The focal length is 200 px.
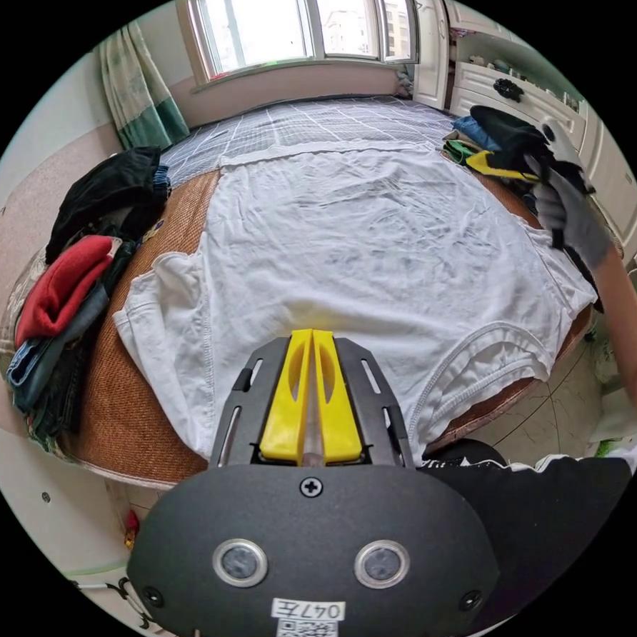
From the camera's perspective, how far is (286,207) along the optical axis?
0.70 meters

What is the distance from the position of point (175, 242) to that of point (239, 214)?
11.77 inches

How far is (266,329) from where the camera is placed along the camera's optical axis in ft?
1.51

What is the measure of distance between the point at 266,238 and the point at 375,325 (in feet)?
1.42

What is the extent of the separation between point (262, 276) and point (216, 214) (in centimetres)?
44.6

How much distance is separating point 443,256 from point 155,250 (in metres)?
1.11

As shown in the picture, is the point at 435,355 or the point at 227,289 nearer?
the point at 435,355

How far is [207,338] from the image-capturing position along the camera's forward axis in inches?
17.88

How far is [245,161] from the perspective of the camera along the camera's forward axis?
986 millimetres

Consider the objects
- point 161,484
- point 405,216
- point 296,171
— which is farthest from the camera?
point 296,171

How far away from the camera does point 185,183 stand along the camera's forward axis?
0.99 m

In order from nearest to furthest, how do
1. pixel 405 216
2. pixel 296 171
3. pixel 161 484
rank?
pixel 161 484
pixel 405 216
pixel 296 171

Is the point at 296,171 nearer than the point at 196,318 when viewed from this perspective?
No

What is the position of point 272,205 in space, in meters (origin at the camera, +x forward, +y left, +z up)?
(0.717, 0.178, 0.448)

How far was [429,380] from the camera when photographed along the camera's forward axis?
39.0 centimetres

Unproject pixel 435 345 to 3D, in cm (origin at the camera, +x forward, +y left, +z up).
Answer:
(42.0, -27.3, -5.8)

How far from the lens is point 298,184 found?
79.6 centimetres

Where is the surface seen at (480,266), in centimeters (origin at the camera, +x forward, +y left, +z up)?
(54.5, -54.6, 18.7)

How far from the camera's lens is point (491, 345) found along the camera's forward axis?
1.360ft

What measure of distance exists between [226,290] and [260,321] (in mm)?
150

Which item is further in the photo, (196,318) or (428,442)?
(196,318)

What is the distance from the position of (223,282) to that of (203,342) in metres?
0.18

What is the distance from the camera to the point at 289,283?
1.709ft
